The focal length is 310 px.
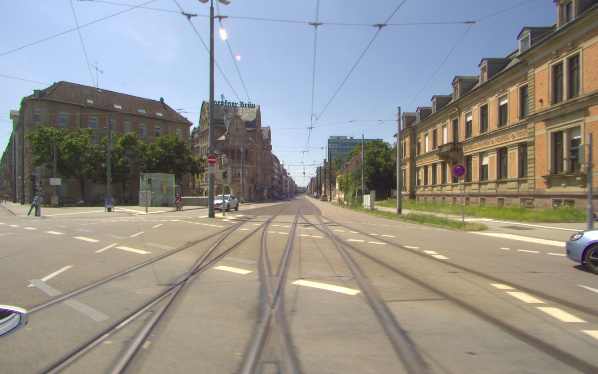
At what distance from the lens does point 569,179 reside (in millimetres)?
18164

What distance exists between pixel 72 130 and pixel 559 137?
6077cm

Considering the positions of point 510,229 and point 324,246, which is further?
point 510,229

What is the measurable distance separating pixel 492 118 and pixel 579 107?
31.3 ft

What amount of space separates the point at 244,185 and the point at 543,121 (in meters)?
48.3

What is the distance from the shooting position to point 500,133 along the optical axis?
2560cm

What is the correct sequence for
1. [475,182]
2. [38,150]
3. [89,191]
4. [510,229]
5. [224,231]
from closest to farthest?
[224,231] → [510,229] → [475,182] → [38,150] → [89,191]

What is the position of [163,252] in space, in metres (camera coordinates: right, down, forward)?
(-3.60, 1.53, 8.11)

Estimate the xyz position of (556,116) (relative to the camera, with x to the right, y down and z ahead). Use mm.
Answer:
(16047, -4593, 19103)

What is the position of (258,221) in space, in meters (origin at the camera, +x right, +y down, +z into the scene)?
(-2.44, 1.64, 18.28)

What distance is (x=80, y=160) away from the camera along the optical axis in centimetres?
4157

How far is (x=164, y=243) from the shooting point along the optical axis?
952cm

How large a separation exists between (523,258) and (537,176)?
55.2 feet

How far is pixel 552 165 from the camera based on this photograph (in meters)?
19.6

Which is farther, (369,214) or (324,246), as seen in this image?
(369,214)

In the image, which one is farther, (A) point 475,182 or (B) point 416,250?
(A) point 475,182

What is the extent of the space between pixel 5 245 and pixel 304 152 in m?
22.9

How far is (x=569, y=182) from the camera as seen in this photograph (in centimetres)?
1823

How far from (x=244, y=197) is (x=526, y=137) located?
4651 centimetres

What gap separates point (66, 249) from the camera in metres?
8.15

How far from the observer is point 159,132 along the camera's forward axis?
60.9 meters

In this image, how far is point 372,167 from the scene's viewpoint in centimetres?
6008

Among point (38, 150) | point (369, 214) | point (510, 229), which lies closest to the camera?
point (510, 229)
